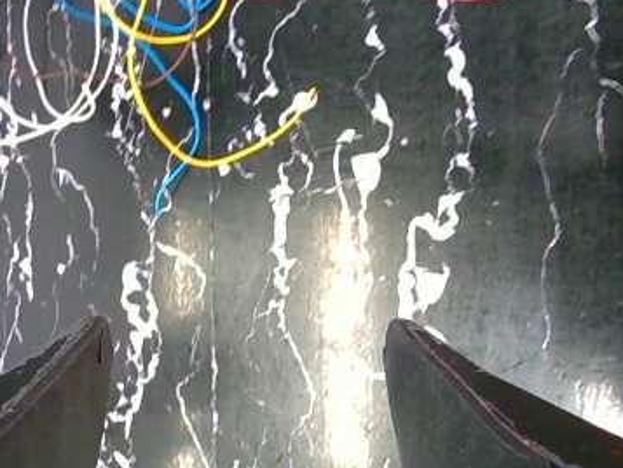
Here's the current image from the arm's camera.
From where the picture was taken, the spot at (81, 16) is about 40 centimeters away.
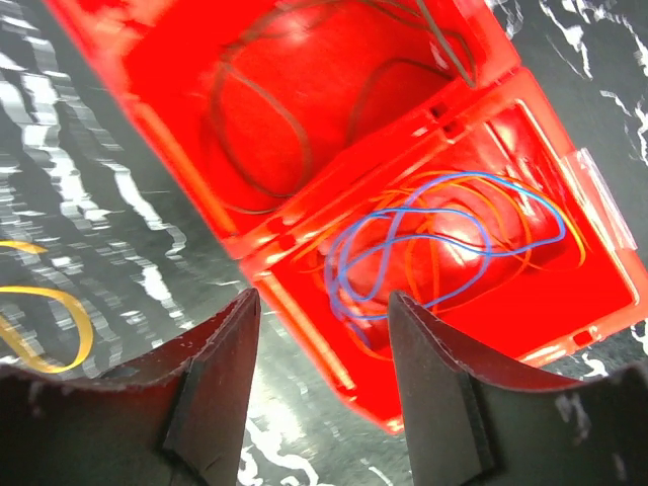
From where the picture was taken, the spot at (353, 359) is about 26 centimeters away.
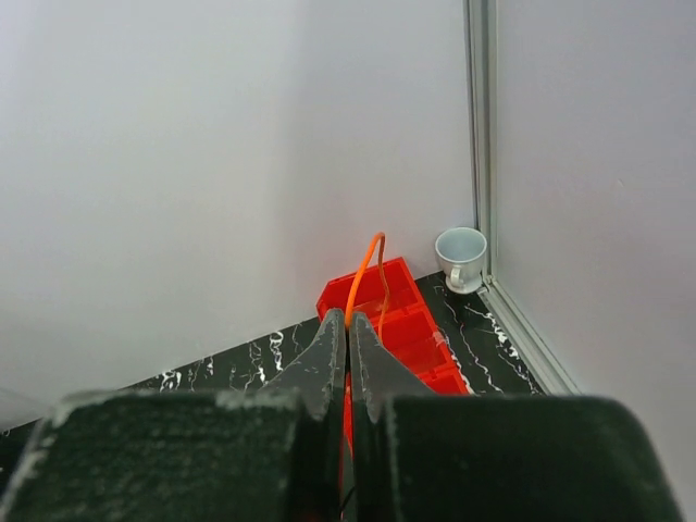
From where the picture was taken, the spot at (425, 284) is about 82 centimeters away.
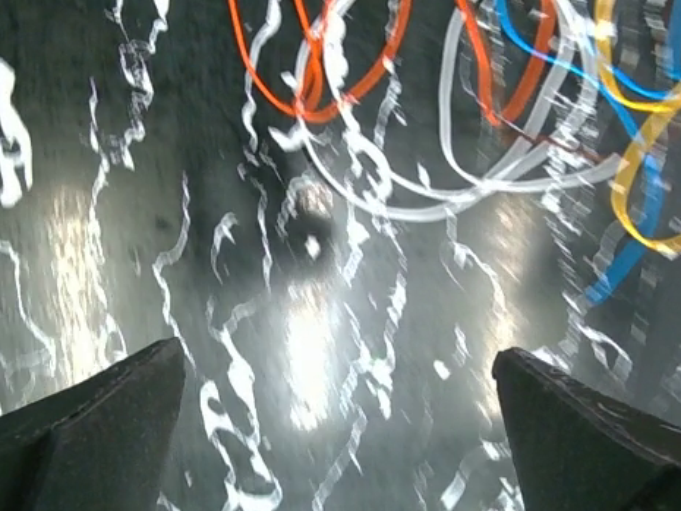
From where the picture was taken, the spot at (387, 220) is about 26 centimeters away.
